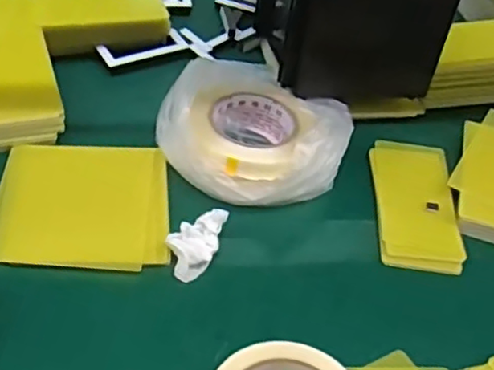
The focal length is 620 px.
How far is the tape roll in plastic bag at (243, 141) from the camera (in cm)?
59.1
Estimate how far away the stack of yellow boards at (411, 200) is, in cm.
58.2
